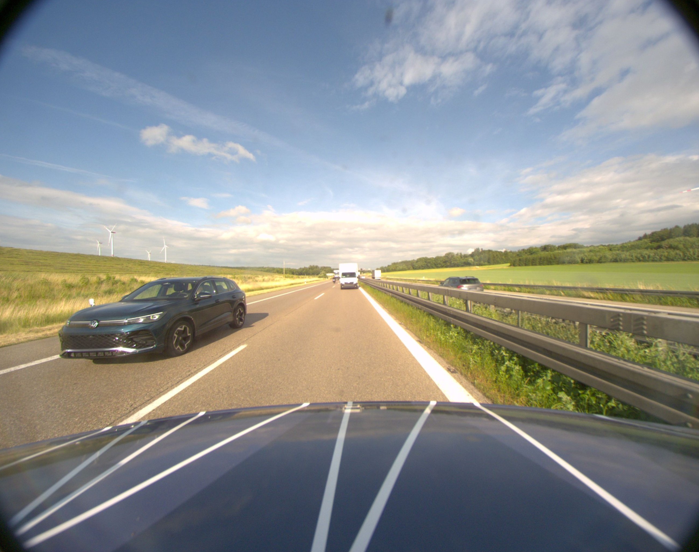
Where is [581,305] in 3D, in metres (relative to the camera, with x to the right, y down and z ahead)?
(12.43, 1.58, 13.10)

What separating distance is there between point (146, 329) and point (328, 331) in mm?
4313

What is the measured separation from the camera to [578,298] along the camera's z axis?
16.9 meters

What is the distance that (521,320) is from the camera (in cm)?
344

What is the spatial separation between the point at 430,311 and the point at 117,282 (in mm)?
38275

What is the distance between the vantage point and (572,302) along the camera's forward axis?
14596 mm

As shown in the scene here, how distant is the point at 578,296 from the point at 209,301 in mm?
22192

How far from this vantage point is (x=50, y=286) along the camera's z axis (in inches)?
921

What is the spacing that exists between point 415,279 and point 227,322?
55.1 metres

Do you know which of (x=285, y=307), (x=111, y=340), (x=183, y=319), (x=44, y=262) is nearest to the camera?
(x=111, y=340)

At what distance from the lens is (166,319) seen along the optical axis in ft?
15.7

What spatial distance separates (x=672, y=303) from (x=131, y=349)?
21.2 m

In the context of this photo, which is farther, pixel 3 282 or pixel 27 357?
pixel 3 282

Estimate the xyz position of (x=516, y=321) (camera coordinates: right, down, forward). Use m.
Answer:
(2.38, 0.66, 3.51)

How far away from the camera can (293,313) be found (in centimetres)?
1119

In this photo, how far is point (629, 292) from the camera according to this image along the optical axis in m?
14.1

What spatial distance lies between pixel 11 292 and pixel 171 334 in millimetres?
26407

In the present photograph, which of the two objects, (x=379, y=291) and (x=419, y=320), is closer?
(x=419, y=320)

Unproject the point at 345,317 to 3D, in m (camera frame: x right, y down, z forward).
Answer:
(-0.17, 1.68, 10.04)

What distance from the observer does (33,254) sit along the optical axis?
4549cm

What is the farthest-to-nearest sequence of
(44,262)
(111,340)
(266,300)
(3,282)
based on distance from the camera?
(44,262), (3,282), (266,300), (111,340)

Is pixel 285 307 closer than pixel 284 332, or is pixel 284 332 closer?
pixel 284 332

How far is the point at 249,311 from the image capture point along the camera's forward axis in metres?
12.6
